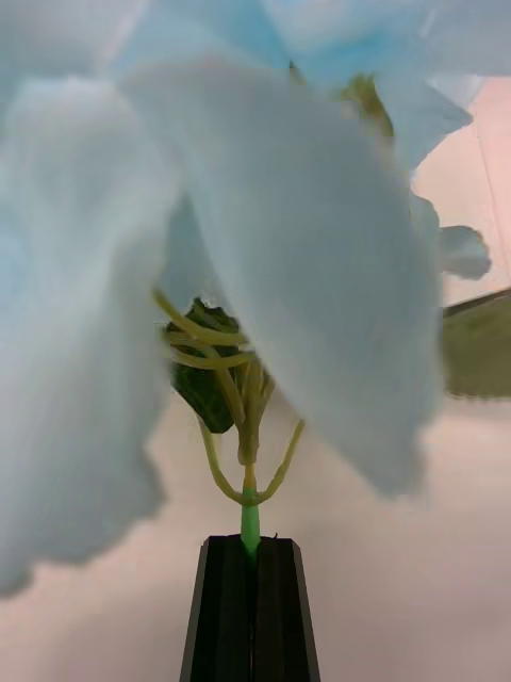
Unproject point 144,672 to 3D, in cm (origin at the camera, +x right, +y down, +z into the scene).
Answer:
(-4.2, 12.7, 15.8)

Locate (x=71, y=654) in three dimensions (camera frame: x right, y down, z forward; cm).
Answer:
(-6.8, 11.8, 15.5)

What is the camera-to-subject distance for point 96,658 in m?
0.156

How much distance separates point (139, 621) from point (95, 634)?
0.055ft

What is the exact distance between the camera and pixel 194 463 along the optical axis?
16.3 cm

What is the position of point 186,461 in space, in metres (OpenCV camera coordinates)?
(-0.026, 0.047, 0.163)

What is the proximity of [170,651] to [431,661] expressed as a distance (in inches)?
4.22

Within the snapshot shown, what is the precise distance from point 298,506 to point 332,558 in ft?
0.085

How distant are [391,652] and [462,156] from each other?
21.8 cm

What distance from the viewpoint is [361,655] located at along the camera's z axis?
0.549ft

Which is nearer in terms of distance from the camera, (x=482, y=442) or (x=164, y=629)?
(x=164, y=629)

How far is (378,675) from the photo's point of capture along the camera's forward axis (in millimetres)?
168

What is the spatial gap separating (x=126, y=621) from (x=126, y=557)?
0.024m

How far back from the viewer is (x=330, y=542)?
0.169 metres

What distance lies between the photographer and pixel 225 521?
16.5cm

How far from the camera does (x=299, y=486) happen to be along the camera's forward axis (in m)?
0.168

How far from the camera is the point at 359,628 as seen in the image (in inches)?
6.62

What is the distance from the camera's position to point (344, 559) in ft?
0.555
